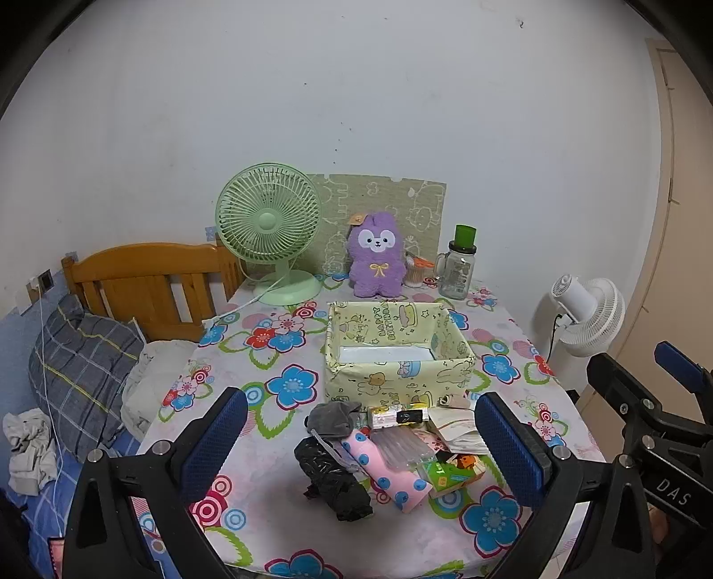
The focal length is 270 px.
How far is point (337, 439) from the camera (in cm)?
29.8
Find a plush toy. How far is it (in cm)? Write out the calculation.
Position in the image: (377, 270)
Edge pixels: (350, 256), (401, 254)
Apparent size = √((401 − 350)² + (256 − 254)²) = 51 px
True size ≈ 12.6 cm
Depth = focal length × true size / apparent size = 270 × 12.6 / 51 = 66.7 cm
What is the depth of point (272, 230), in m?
0.494
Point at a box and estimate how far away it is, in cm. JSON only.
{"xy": [357, 324], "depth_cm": 46.4}
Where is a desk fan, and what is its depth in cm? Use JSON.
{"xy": [268, 209], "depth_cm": 47.1}
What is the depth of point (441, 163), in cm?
63.4
